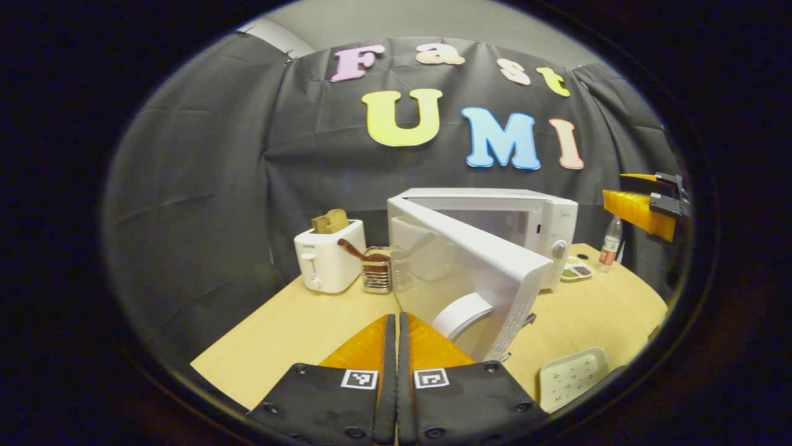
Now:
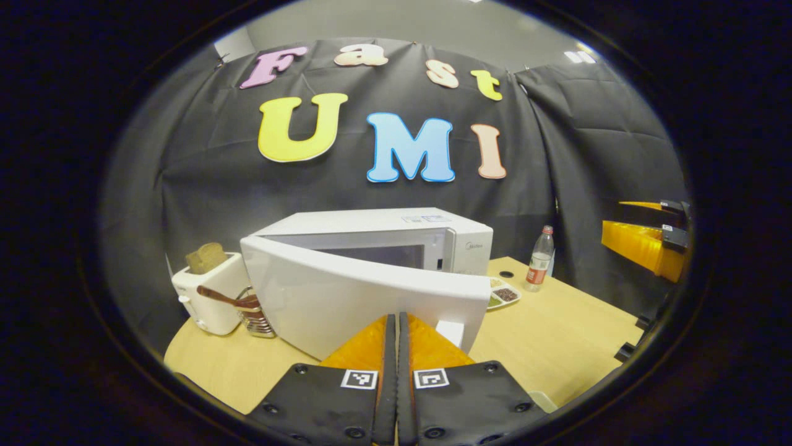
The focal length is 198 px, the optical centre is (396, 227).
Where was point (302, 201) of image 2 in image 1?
[411, 180]
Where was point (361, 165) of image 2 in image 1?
[461, 152]
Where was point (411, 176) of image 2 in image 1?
[504, 163]
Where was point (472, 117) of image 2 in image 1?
[549, 112]
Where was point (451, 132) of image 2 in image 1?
[534, 125]
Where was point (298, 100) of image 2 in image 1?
[398, 94]
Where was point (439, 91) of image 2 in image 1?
[516, 88]
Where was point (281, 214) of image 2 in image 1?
[395, 190]
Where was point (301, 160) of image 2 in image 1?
[411, 145]
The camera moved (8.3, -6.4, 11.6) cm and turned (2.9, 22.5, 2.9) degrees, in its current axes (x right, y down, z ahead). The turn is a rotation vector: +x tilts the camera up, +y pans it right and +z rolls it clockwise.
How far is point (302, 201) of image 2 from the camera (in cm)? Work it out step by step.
Match in image 1: (411, 180)
Lens distortion: too large to triangulate
Depth ≈ 63.1 cm
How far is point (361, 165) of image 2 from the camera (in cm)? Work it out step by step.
Match in image 1: (461, 152)
Lens distortion: too large to triangulate
Depth ≈ 67.5 cm
